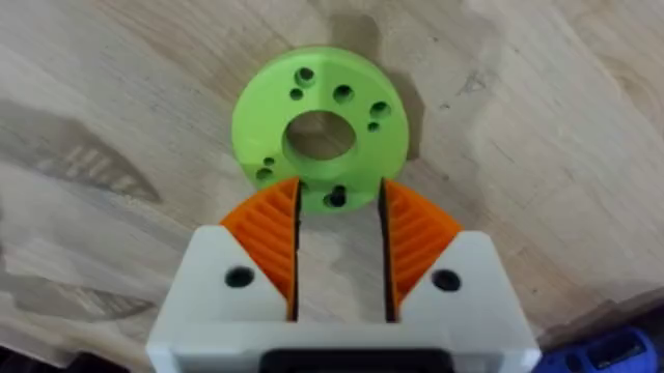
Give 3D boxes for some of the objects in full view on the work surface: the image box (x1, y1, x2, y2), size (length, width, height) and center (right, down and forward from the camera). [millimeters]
- green plastic ring: [232, 47, 409, 212]; [84, 83, 21]; [-5, -29, 195] mm

